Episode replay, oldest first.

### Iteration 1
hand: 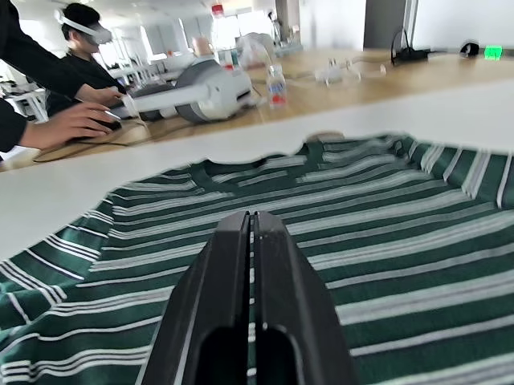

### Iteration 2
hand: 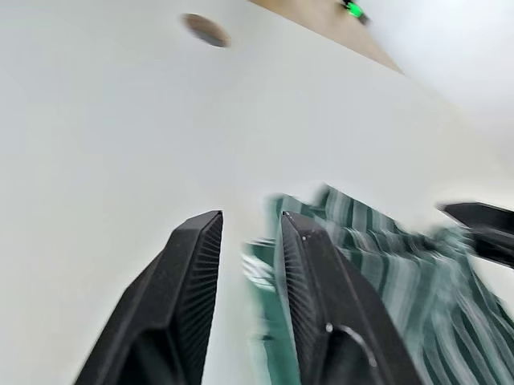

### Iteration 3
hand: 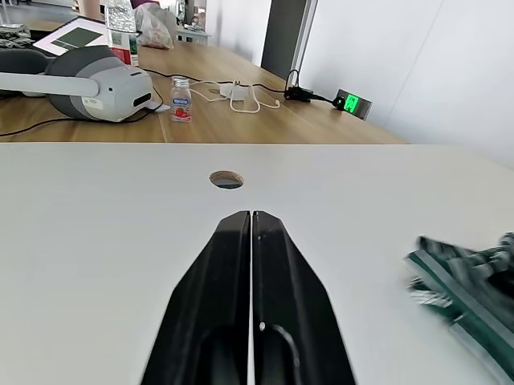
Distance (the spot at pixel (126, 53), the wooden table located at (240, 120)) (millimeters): 296
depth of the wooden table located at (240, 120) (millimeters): 563
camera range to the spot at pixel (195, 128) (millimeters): 478
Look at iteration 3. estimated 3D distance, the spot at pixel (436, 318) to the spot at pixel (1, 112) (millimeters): 654
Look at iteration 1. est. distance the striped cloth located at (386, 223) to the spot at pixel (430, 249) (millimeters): 34
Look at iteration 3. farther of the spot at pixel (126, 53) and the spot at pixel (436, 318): spot at pixel (126, 53)
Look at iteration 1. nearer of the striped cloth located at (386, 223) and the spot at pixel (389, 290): spot at pixel (389, 290)
